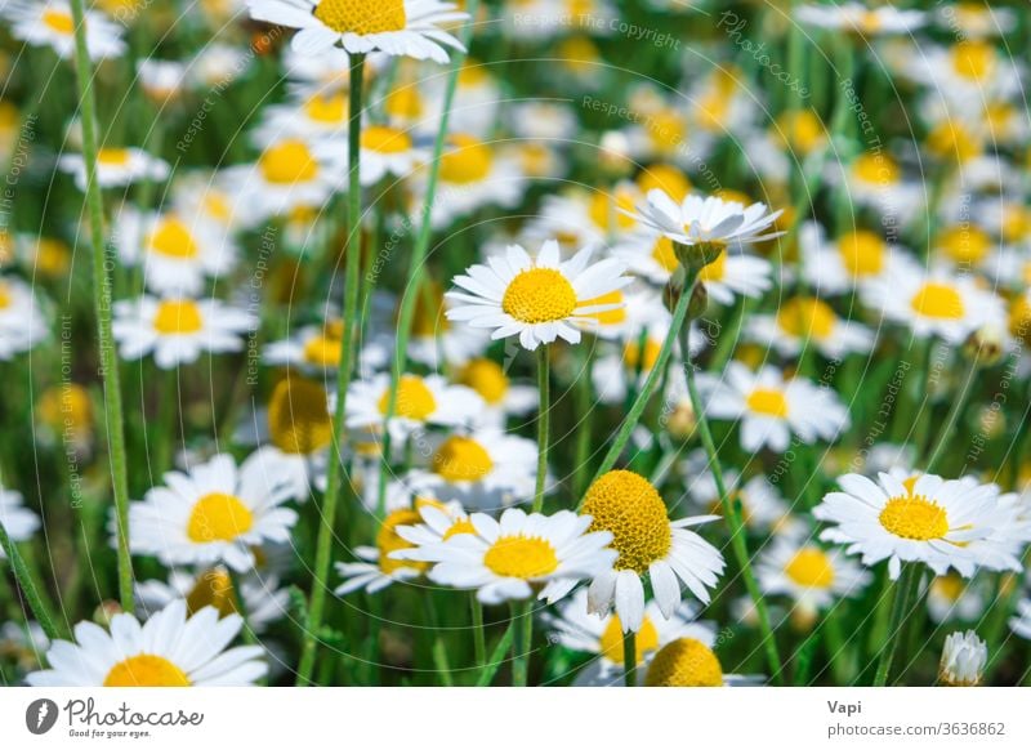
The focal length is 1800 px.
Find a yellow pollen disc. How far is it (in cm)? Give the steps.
Location: (630, 518)
Edge pixels: (603, 474), (655, 561)
Size in pixels = sqrt((655 - 603)**2 + (561 - 474)**2) = 101 px
True size ~ 1.4 cm
Depth = focal length * true size / size in pixels = 1800 * 1.4 / 101 = 25.0 cm
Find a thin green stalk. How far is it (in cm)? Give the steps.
Location: (342, 382)
Edge pixels: (306, 681), (362, 57)
Size in pixels = sqrt((362 - 306)**2 + (681 - 57)**2) = 627 px
True size ~ 9.3 cm
Depth = focal length * true size / size in pixels = 1800 * 9.3 / 627 = 26.7 cm
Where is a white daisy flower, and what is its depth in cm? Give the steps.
Location: (155, 653)
Edge pixels: (26, 679), (260, 648)
Size in pixels = sqrt((260 - 26)**2 + (679 - 648)**2) = 236 px
True size ~ 3.4 cm
Depth = focal length * true size / size in pixels = 1800 * 3.4 / 236 = 25.9 cm
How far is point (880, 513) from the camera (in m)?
0.255
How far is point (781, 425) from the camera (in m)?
0.339
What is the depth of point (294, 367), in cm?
33.9
